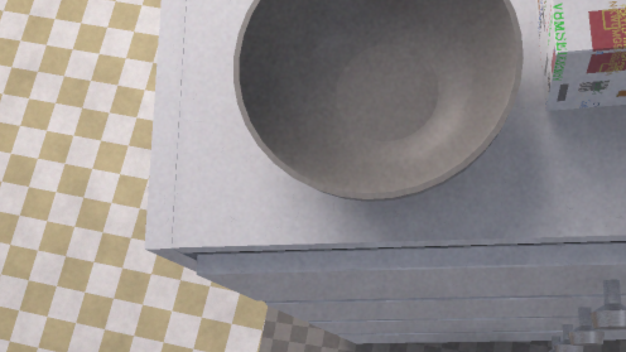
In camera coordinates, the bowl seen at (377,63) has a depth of 43.3 centimeters.
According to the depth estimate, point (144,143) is 109.9 centimeters from the camera.
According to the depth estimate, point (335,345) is 96.6 centimeters from the camera.
